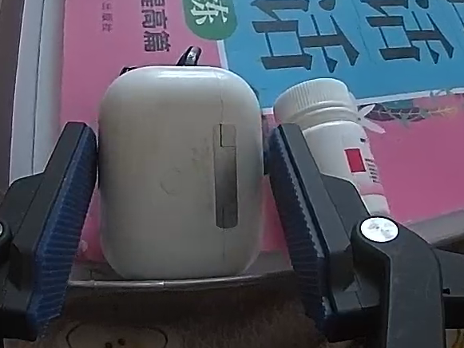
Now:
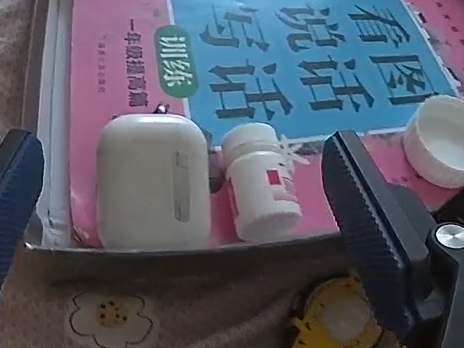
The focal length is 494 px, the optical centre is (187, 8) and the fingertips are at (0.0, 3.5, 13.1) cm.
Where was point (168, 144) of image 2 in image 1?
[207, 109]
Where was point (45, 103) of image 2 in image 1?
[29, 45]
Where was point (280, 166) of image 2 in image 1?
[362, 142]
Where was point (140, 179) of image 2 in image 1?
[166, 163]
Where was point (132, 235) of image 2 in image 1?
[153, 248]
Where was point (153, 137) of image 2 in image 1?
[185, 100]
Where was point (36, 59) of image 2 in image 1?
out of view
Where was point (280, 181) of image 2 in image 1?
[364, 165]
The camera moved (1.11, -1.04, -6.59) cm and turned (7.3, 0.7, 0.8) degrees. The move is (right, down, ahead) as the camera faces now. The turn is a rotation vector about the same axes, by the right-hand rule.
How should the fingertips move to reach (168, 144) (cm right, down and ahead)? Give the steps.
Same point in image 1: (207, 109)
Lens distortion: small
With the camera's turn undone = (207, 109) rotated by (-7.3, -0.7, -0.8) degrees = (203, 176)
Parallax in x = 203 - 168 = 35 px
Pixels from centre = 203 - 187 = 16 px
Depth = (focal length × move right - pixels from centre × move ahead) / parallax = (494 × 1.11 - 16 × (-6.59)) / 35 = (548.34 - (-105.44)) / 35 = 653.78 / 35 = 18.7 cm
Right of the camera ≈ -0.7 cm
Down from the camera ≈ 5.3 cm
Offset = (right, down, depth) - fingertips = (-0.7, 5.3, 18.7) - (0.0, 3.5, 13.1) = (-0.7, 1.8, 5.6) cm
Between the fingers? no
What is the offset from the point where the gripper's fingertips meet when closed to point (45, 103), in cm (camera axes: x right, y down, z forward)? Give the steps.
Same point in image 1: (29, 45)
Lens distortion: small
With the camera's turn undone = (29, 45) rotated by (-7.3, -0.7, -0.8) degrees = (20, 112)
Parallax in x = 20 - 45 = -25 px
Pixels from centre = 20 - 187 = -167 px
Depth = (focal length × move right - pixels from centre × move ahead) / parallax = (494 × 1.11 - (-167) × (-6.59)) / (-25) = (548.34 - 1100.53) / (-25) = -552.19 / (-25) = 22.1 cm
Right of the camera ≈ -6.6 cm
Down from the camera ≈ 4.4 cm
Offset = (right, down, depth) - fingertips = (-6.6, 4.4, 22.1) - (0.0, 3.5, 13.1) = (-6.6, 0.9, 9.0) cm
Between the fingers? no
